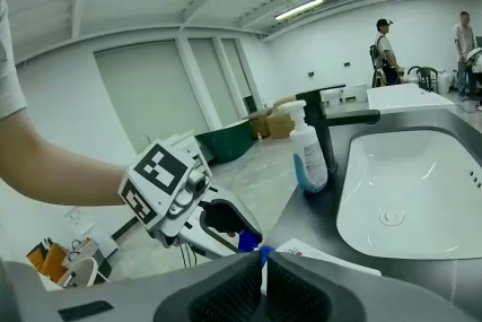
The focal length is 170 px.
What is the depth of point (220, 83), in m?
3.692
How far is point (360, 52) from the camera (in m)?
3.773
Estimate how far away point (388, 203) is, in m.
0.368
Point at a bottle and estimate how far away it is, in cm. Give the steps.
Location: (309, 164)
Endpoints: (293, 101), (316, 191)
Size in pixels = √((316 − 293)² + (191 − 101)²) = 93 px
Real size ≈ 16.7 cm
Distance = focal length × real size / size in pixels = 170 × 16.7 / 93 = 30.5 cm
